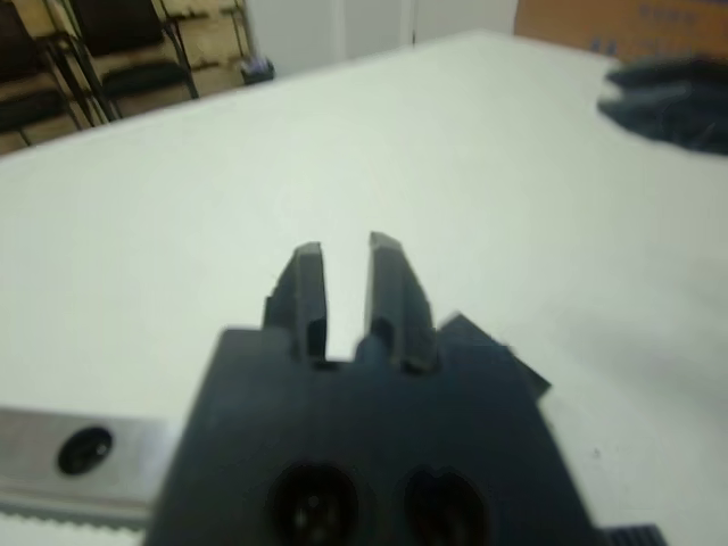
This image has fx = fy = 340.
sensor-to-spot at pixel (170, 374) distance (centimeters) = 19.3
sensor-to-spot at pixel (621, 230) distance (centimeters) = 26.0
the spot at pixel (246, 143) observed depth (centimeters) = 40.2
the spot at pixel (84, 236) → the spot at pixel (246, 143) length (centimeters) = 19.8
